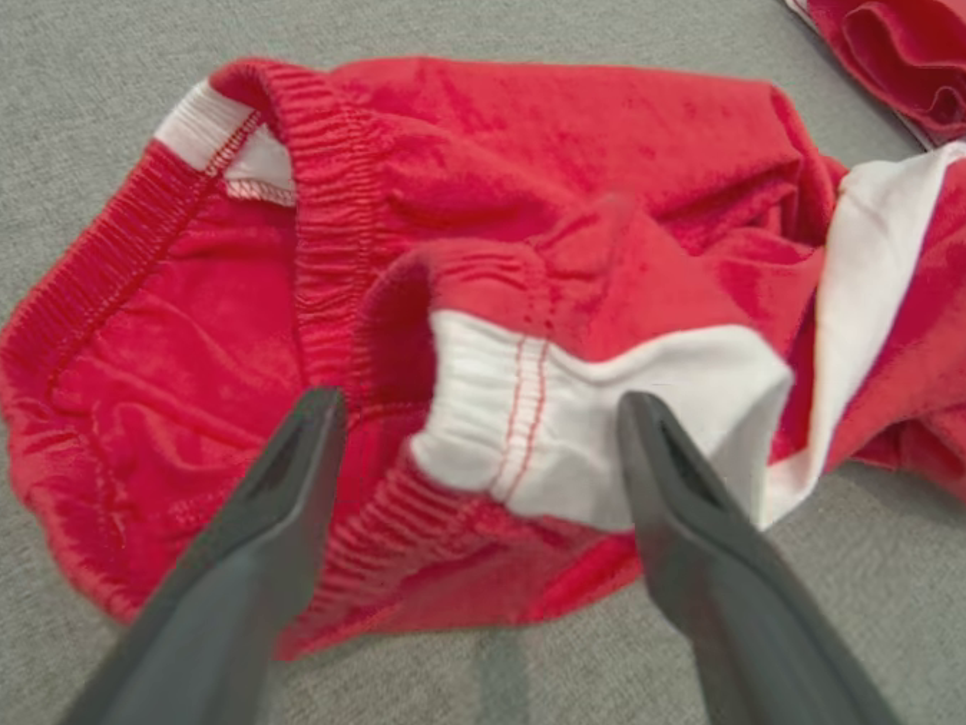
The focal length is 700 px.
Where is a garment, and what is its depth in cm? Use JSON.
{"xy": [492, 244], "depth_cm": 10.7}
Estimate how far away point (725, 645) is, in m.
0.070
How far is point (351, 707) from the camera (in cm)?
14.0
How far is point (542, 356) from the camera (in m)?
0.101
